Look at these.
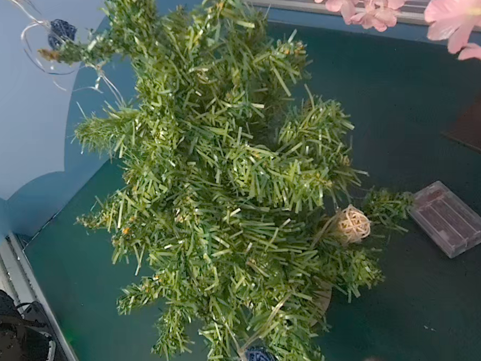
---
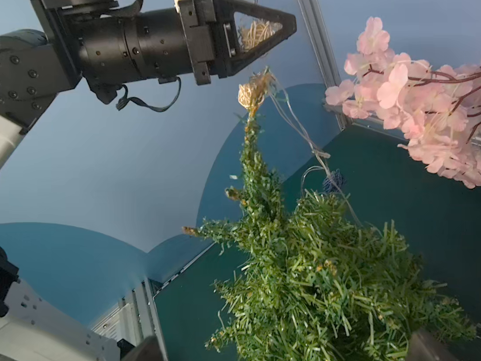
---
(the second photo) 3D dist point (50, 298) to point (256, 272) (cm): 74.1
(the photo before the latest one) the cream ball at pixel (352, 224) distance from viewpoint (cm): 31.2
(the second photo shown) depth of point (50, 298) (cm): 76.7
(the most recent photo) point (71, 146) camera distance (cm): 67.3
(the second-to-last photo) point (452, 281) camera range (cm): 42.9
